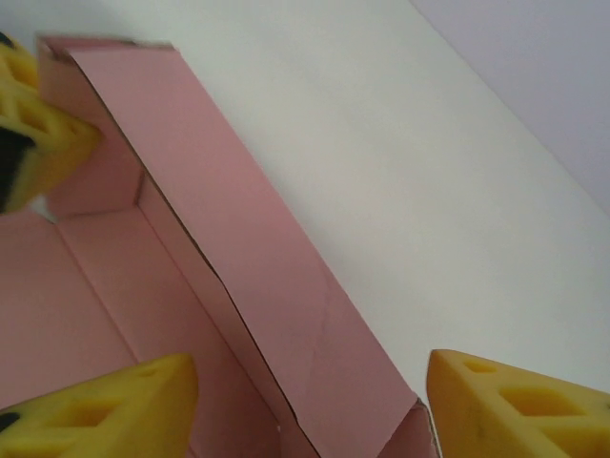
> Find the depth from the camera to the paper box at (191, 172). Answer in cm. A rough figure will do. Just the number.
11
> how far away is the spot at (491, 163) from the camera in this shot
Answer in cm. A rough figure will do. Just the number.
43
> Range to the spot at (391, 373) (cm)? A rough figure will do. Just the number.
12
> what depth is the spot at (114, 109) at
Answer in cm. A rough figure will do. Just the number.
11
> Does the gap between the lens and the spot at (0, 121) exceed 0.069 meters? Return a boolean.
true
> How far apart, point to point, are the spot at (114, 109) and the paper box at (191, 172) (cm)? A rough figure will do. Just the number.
3
